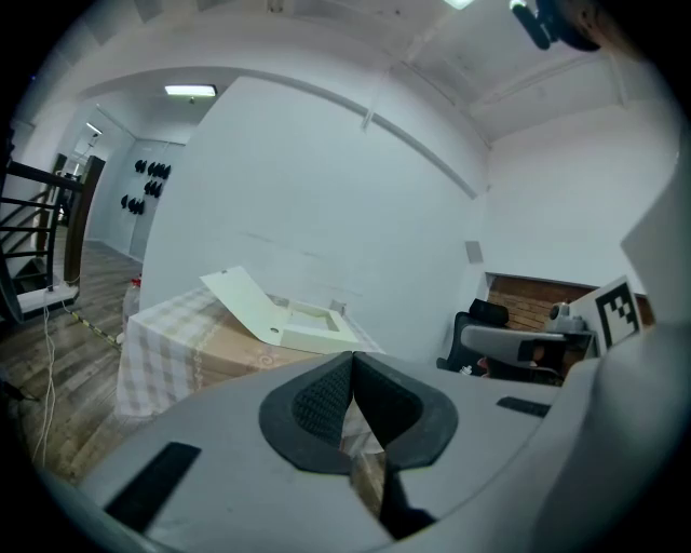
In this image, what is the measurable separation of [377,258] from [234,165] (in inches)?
40.35

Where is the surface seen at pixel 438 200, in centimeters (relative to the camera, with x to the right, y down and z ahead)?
(73.8, -60.6, 116.0)

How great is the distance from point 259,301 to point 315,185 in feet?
2.306

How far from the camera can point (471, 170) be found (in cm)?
121.8

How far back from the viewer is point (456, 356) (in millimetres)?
1098

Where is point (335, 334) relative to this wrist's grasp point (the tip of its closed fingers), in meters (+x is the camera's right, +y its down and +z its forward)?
(-0.049, 0.137, 0.390)

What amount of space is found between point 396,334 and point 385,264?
21.36 inches

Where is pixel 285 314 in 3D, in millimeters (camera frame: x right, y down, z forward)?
(-262, 169, 646)

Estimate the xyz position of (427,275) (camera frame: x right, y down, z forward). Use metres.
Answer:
(0.610, 0.011, 1.189)

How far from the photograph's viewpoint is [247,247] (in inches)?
31.17

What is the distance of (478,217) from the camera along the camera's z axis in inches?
53.20

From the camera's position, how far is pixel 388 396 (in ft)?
0.224

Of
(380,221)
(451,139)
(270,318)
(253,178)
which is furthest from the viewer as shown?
(451,139)

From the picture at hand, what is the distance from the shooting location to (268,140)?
0.740m

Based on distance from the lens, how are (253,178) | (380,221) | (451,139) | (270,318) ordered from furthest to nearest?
(451,139)
(380,221)
(253,178)
(270,318)

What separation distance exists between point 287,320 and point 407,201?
42.01 inches

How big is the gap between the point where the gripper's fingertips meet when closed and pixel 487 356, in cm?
13.3

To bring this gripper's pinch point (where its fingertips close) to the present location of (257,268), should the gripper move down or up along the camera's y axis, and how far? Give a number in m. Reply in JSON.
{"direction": "up", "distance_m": 0.087}

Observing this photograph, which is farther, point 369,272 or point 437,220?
point 437,220

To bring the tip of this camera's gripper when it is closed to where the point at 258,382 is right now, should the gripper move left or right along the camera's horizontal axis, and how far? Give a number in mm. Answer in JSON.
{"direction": "left", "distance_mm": 49}

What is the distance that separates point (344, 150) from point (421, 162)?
63.7 cm

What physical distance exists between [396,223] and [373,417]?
1114 mm

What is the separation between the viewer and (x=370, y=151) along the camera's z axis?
37.01 inches

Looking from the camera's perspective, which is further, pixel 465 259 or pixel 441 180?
pixel 465 259

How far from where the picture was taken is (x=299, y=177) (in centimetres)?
82.9

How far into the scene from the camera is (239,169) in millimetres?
716

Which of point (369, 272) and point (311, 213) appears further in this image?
point (369, 272)
